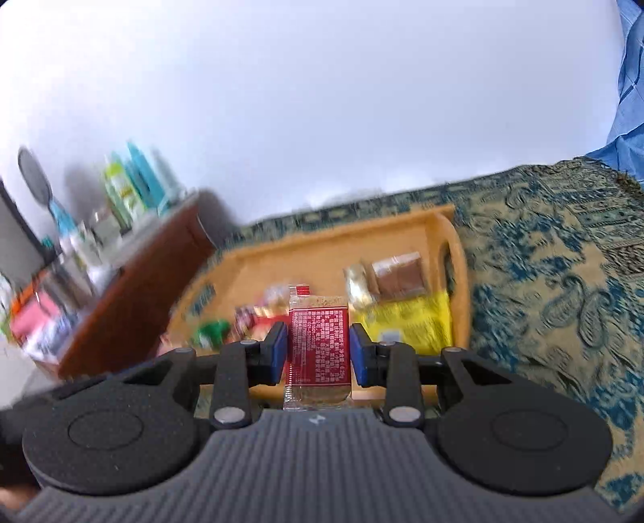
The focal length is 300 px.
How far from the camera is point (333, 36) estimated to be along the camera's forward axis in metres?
0.426

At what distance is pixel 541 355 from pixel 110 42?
100.0cm

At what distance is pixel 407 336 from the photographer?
23.2 centimetres

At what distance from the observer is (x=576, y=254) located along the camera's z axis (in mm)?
241

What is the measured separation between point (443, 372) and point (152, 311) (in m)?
0.553

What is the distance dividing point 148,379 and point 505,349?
0.251m

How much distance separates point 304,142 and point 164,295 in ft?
1.368

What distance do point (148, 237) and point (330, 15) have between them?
1.772 feet

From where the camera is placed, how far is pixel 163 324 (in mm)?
520

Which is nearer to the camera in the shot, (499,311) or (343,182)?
(499,311)

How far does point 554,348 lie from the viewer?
184 mm

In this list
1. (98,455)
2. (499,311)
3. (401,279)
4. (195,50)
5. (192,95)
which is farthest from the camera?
(192,95)

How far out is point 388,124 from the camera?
51.2cm

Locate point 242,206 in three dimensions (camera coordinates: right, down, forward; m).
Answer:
(-0.189, -0.123, 0.714)

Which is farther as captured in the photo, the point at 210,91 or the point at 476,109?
the point at 210,91

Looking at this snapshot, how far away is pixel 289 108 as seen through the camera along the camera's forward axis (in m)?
0.535

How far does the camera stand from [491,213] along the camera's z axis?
361 mm

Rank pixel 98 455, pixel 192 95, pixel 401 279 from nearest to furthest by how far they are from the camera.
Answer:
1. pixel 98 455
2. pixel 401 279
3. pixel 192 95

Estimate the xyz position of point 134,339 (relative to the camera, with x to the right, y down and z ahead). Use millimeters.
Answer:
(-330, 147, 448)

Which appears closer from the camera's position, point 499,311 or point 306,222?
point 499,311

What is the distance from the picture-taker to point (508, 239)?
0.306 m

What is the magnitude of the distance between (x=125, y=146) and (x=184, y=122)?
0.619 ft

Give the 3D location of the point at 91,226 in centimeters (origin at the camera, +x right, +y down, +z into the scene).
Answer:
(-59.2, -8.1, 61.5)
